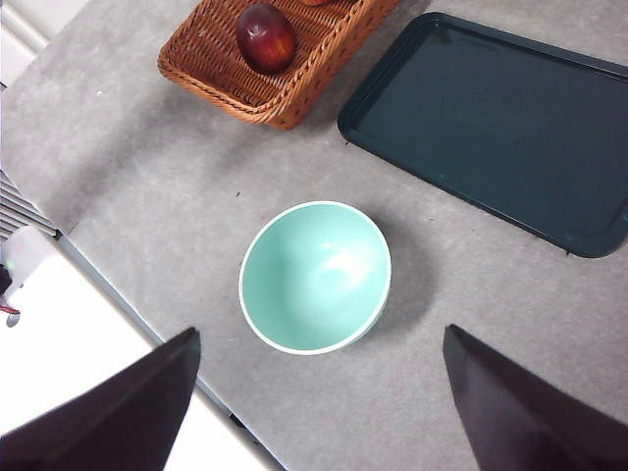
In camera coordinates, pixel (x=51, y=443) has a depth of 7.0 cm.
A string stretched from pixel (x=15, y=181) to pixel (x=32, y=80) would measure 18.7 cm.
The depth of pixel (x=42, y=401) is 42.9 cm.
